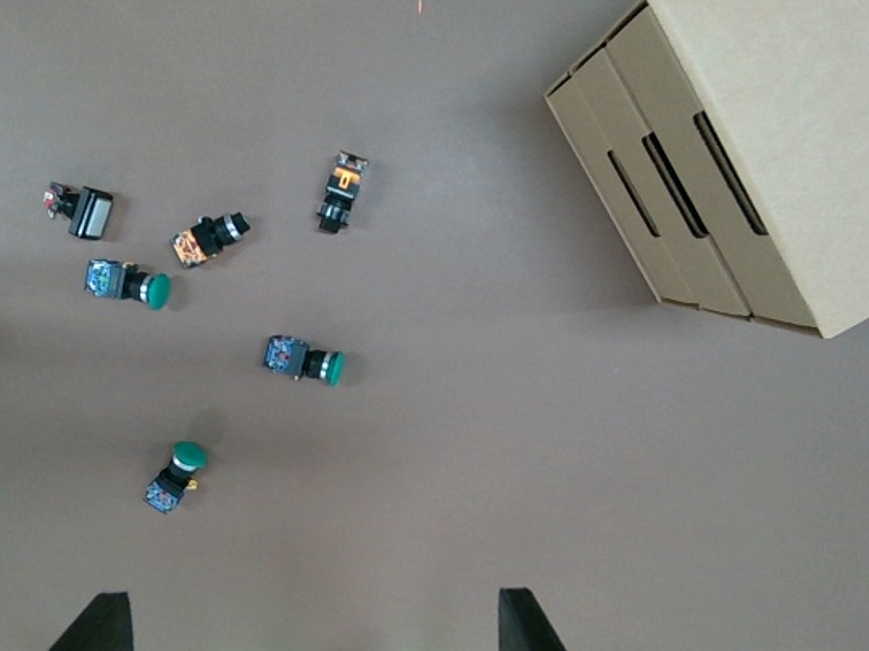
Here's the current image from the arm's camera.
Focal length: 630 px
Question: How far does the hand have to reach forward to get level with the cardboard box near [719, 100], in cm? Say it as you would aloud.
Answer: twenty-three centimetres

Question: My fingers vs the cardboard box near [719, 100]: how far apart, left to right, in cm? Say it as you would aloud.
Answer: right twenty-three centimetres

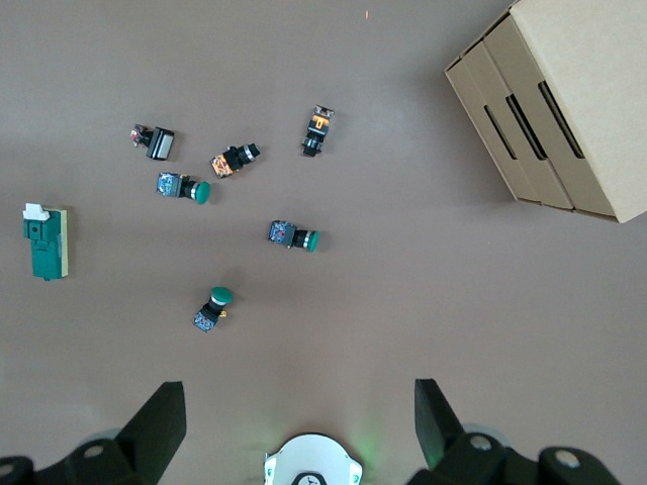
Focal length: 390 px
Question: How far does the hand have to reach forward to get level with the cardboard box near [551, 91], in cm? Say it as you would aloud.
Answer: twenty-four centimetres

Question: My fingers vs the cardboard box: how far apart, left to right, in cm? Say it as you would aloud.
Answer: right twenty-three centimetres

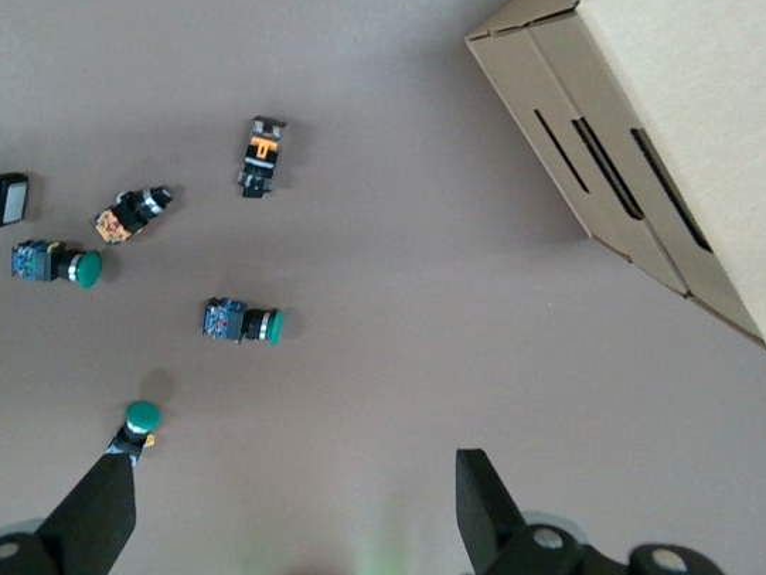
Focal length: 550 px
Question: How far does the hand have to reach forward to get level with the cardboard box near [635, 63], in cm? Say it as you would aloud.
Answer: thirteen centimetres

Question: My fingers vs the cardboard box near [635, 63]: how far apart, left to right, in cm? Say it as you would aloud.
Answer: right seventeen centimetres

